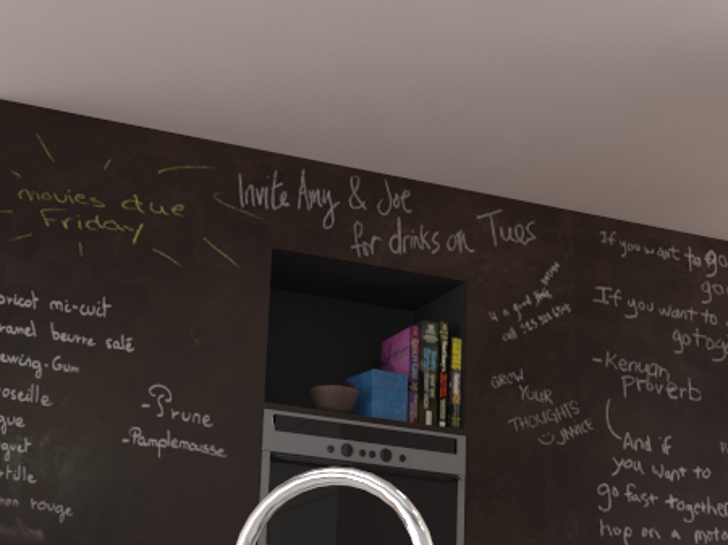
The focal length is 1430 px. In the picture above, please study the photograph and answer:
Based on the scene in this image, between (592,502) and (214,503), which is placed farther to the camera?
(592,502)

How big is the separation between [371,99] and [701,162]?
36.8 inches

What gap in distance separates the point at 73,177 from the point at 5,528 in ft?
3.00

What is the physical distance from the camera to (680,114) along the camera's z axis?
11.9 ft

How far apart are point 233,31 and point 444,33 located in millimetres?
466

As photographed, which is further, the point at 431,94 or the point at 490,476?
the point at 490,476

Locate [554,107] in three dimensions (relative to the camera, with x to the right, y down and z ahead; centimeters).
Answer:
(46, -40, 361)

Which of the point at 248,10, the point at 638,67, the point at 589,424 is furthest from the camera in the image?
the point at 589,424

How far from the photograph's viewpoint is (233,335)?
3.69m

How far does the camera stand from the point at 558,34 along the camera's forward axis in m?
3.26

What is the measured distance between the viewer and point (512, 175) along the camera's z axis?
402cm

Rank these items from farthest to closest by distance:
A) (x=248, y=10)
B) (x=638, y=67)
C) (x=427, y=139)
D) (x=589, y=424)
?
(x=589, y=424)
(x=427, y=139)
(x=638, y=67)
(x=248, y=10)

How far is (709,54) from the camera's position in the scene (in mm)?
3345

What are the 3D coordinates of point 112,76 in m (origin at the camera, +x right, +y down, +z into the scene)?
(-0.61, -0.47, 3.48)

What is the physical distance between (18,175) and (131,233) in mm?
320

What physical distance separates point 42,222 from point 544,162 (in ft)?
4.40

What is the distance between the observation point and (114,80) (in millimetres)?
3499

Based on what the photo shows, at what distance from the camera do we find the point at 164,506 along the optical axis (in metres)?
3.48

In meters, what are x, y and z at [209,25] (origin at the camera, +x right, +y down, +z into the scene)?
(-0.35, -0.55, 3.24)

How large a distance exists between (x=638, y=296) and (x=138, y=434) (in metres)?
1.58

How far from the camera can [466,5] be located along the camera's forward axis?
3.15 meters

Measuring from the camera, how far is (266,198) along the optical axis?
385 centimetres

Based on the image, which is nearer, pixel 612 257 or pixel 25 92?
pixel 25 92
